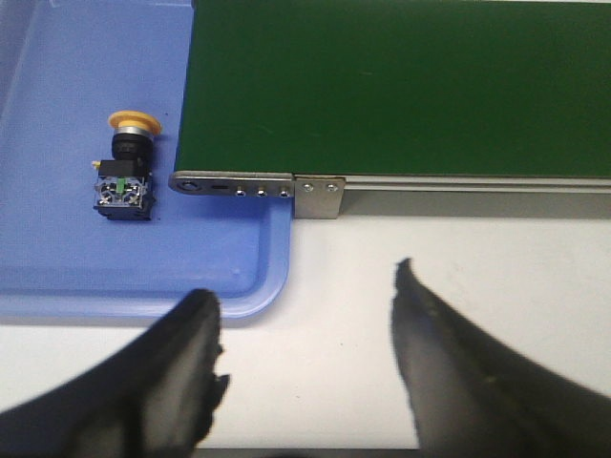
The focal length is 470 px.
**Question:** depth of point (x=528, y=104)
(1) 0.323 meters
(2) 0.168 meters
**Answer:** 1

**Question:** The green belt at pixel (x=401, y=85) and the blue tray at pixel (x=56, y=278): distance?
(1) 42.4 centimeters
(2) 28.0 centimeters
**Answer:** 2

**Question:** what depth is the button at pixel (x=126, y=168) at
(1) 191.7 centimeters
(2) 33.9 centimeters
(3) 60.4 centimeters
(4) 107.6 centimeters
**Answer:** 2

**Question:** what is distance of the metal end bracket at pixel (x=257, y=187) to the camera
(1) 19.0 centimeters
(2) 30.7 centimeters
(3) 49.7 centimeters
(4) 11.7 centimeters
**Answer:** 2

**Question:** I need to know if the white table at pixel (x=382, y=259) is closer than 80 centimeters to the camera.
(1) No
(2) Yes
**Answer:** 2

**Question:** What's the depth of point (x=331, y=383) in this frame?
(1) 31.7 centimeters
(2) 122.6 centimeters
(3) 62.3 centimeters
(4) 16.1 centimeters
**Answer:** 1

